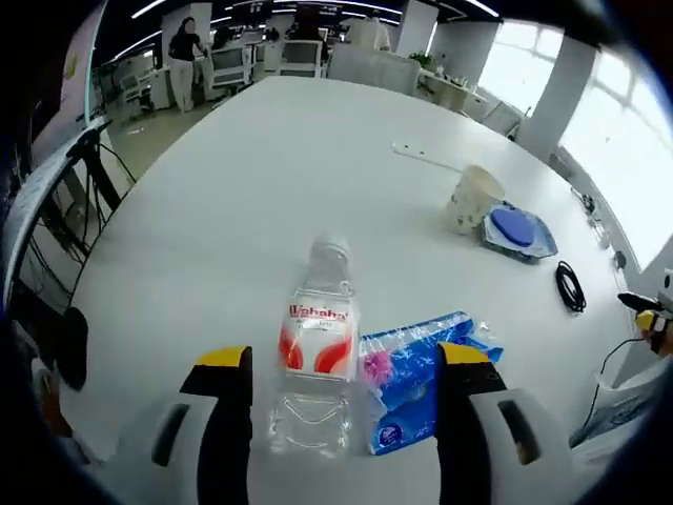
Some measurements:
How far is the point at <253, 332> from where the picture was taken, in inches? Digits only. 6.7
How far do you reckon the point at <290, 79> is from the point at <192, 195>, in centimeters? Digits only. 72.9
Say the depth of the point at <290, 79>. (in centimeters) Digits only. 66.6
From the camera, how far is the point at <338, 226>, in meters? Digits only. 0.252
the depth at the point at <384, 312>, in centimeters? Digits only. 20.0
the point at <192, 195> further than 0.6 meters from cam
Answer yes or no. No.
